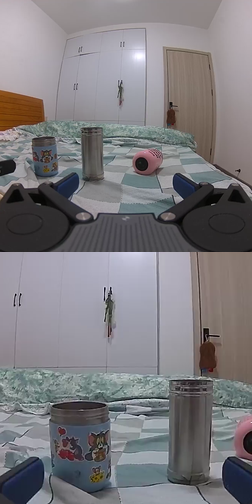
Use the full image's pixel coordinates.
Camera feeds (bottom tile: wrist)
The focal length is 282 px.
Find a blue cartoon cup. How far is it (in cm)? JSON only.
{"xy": [82, 445], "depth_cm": 34.0}
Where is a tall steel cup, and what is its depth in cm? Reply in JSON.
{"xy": [190, 431], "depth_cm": 38.5}
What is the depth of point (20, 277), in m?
2.411
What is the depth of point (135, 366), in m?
2.401
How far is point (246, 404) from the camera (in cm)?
117.4
